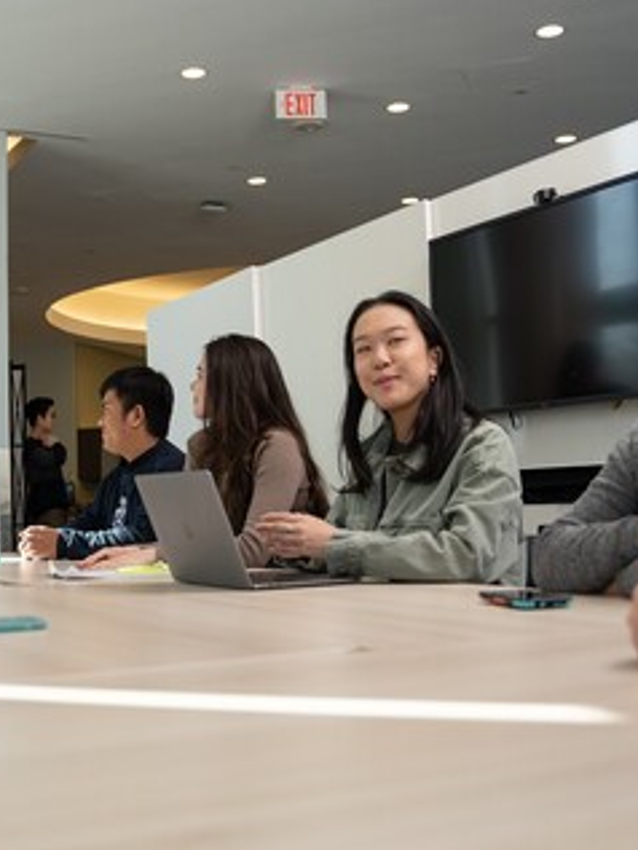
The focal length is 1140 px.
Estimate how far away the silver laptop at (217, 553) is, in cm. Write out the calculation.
Opposite edges: (137, 480), (348, 581)
Actual span ≈ 40.1 cm
Span in pixels = √((348 - 137)² + (581 - 480)²) = 234 px
Distance = focal length · actual span / span in pixels = 1140 · 40.1 / 234 = 195.4 cm
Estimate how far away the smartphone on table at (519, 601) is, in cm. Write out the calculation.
Opposite edges: (479, 598), (571, 598)
Actual span ≈ 12.4 cm
Span in pixels = 571 - 479 = 92 px
Distance = focal length · actual span / span in pixels = 1140 · 12.4 / 92 = 153.7 cm
